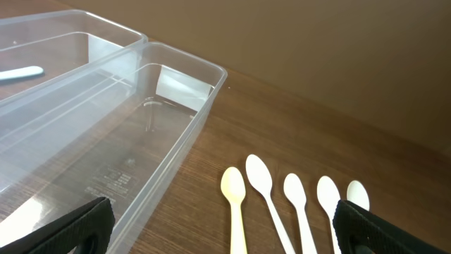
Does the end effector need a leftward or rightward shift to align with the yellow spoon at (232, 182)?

right

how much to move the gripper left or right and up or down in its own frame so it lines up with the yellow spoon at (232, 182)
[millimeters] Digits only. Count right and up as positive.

[11, -122]

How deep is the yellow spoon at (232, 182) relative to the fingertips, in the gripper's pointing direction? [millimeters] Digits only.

173

